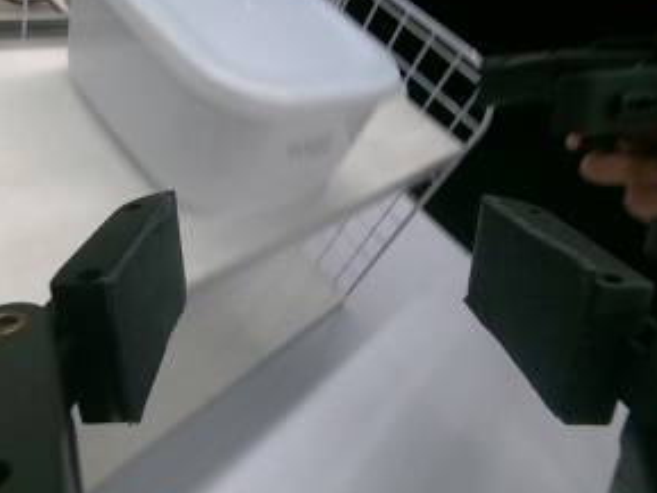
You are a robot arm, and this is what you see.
The camera is separated from the surface at (444, 371) by 498 millimetres.
The camera sees the surface at (169, 282) at a depth of 91 millimetres.
From the lens, the surface at (435, 230) is about 659 millimetres away.
